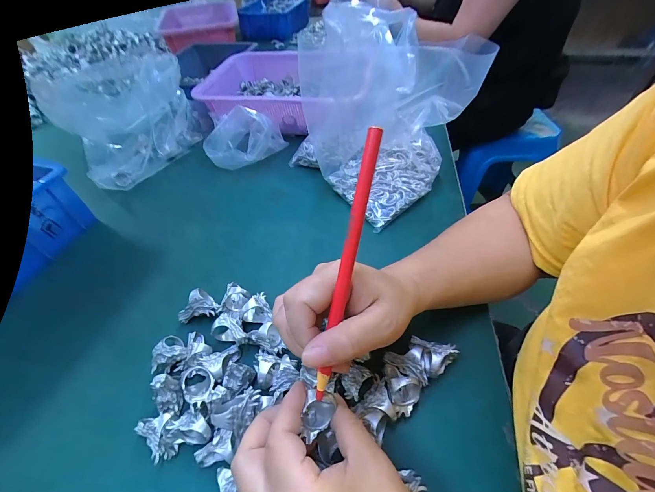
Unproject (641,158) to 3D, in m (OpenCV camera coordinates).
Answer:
(0.179, -0.050, 0.166)

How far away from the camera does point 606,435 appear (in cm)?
14.6

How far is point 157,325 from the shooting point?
31.4 centimetres

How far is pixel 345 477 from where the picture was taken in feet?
0.500

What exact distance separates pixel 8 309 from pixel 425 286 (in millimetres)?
453

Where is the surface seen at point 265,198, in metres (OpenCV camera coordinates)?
(-0.091, -0.070, 0.432)

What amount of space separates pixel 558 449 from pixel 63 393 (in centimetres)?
39.6

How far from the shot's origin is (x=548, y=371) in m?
0.186

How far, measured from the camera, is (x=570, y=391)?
0.173 metres

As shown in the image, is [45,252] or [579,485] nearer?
[579,485]

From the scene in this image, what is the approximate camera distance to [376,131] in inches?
6.39

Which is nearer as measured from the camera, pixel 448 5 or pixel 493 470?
pixel 493 470

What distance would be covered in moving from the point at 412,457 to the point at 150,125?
58.8cm

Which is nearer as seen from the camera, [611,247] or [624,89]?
[611,247]

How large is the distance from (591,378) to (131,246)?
1.592ft

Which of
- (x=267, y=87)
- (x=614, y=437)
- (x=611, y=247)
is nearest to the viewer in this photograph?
(x=614, y=437)

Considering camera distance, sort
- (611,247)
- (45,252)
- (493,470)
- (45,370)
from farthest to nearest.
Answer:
(45,252) > (45,370) > (493,470) > (611,247)

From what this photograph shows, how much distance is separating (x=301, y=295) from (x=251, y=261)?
8.15 inches

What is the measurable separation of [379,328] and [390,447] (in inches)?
4.56

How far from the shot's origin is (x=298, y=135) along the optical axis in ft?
1.738

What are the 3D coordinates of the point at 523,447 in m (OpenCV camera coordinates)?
(0.129, 0.132, 0.192)

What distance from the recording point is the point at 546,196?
24.2 cm

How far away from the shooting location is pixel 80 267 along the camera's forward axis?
370 millimetres
